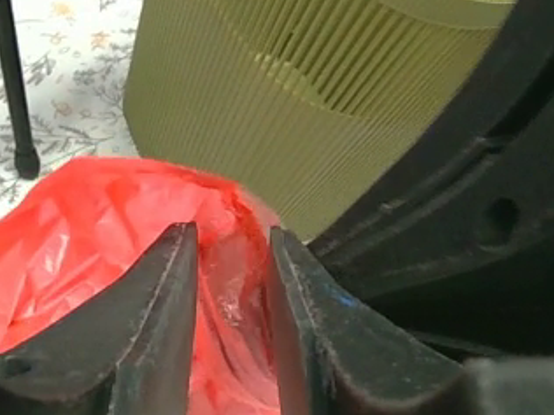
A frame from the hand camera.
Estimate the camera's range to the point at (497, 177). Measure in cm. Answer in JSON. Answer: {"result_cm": 12.3}
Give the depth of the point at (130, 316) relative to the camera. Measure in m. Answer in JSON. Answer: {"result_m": 0.093}
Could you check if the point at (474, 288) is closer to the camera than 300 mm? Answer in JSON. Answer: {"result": true}
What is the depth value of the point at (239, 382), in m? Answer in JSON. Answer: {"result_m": 0.159}
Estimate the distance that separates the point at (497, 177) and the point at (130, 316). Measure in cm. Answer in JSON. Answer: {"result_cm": 6.8}
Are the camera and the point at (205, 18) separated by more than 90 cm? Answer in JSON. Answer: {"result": false}
